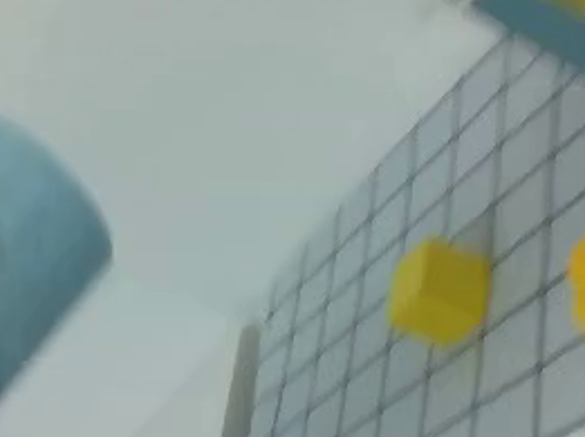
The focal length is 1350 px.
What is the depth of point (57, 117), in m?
0.784
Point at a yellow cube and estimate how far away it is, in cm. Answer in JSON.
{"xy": [442, 283], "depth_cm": 57.7}
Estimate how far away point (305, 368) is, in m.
0.752
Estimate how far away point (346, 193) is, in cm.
78.7
